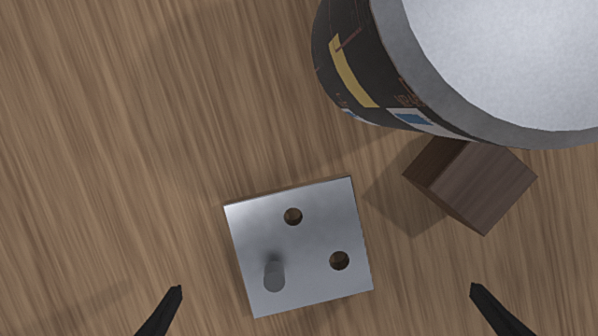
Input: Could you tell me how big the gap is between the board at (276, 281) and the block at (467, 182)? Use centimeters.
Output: approximately 2.5 cm
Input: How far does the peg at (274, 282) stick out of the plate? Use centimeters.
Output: approximately 1.2 cm
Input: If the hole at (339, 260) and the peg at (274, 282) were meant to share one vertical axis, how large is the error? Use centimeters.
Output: approximately 3.1 cm
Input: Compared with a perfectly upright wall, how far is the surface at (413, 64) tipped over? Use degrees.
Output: approximately 45°
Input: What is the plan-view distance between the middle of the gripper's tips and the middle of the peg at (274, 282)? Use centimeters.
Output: approximately 2.1 cm
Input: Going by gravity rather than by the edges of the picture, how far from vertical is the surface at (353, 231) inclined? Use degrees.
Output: approximately 90°
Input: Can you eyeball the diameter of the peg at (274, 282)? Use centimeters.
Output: approximately 1.0 cm
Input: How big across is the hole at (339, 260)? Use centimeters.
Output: approximately 1.0 cm
